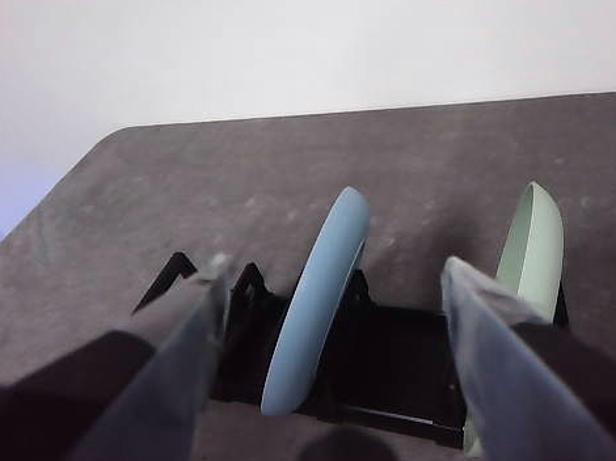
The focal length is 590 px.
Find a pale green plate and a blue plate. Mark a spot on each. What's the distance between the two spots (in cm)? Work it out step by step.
Pale green plate: pixel (531, 244), depth ≈ 35.7 cm
Blue plate: pixel (316, 295), depth ≈ 40.9 cm
Gap in the image plane ≈ 13.8 cm
Depth gap = 40.9 - 35.7 = 5.2 cm
Total distance = √(gap in the image plane² + depth gap²) = √(13.8² + 5.2²) = 14.7 cm
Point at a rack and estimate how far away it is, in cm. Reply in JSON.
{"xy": [392, 360], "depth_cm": 54.0}
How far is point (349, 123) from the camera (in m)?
0.880
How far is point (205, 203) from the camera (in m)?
0.837
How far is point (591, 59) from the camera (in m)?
0.728
